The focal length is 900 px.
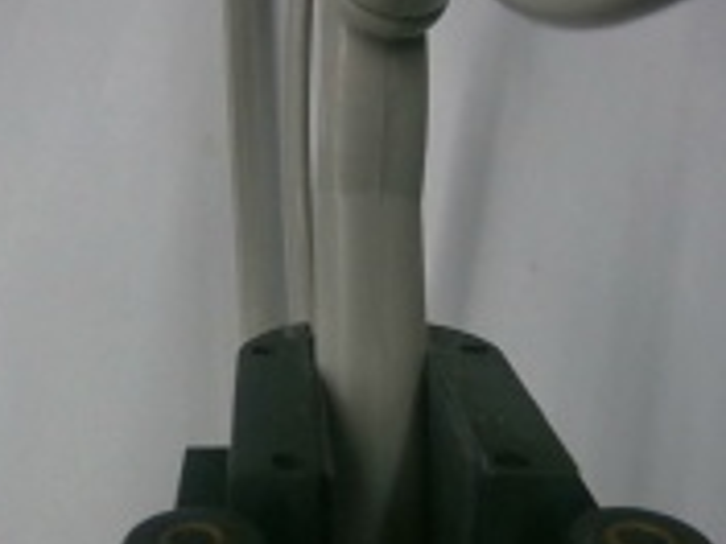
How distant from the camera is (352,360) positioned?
96mm

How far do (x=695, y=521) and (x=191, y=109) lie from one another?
14.5cm

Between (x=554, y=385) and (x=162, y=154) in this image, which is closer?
(x=554, y=385)

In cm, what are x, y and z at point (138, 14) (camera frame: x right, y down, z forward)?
(-5.9, -6.7, 23.5)

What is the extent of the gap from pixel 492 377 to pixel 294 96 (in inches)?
5.19

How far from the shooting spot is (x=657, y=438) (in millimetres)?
172

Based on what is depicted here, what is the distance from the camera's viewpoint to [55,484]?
0.195 meters

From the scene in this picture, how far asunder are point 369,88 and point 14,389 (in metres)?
0.144

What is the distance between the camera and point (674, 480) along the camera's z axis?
0.168 meters

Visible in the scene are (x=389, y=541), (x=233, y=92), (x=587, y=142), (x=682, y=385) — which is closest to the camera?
(x=389, y=541)

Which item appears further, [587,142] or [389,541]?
[587,142]

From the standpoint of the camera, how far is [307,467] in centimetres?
7.7

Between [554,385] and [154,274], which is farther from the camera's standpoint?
[154,274]

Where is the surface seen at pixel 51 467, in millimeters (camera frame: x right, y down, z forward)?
(-71, 45, 196)

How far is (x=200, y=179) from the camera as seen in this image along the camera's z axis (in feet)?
0.702

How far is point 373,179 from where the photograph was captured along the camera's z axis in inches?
3.89

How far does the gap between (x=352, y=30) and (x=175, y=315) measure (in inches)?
4.71

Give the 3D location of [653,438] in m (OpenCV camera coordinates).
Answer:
(0.054, 0.032, 0.172)

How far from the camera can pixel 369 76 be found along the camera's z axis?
97mm

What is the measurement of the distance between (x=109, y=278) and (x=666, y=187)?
4.92 inches

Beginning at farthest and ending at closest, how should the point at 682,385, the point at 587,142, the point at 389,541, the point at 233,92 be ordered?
the point at 233,92 → the point at 587,142 → the point at 682,385 → the point at 389,541

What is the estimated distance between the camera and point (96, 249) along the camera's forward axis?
0.702 feet

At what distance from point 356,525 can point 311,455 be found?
0.014m
